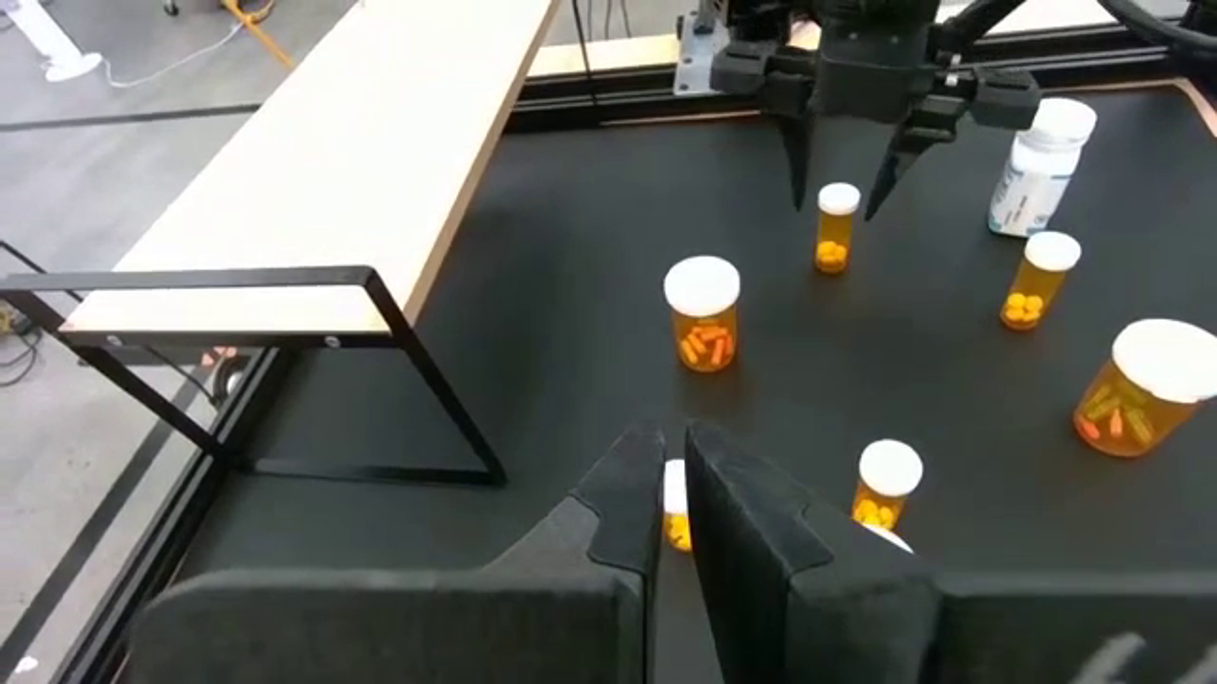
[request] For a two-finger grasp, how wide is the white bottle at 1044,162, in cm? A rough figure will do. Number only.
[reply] 4
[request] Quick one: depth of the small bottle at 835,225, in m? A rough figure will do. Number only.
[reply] 0.42
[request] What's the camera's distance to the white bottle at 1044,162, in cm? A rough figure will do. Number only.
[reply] 40
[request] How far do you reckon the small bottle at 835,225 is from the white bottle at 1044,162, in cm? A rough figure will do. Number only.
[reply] 14
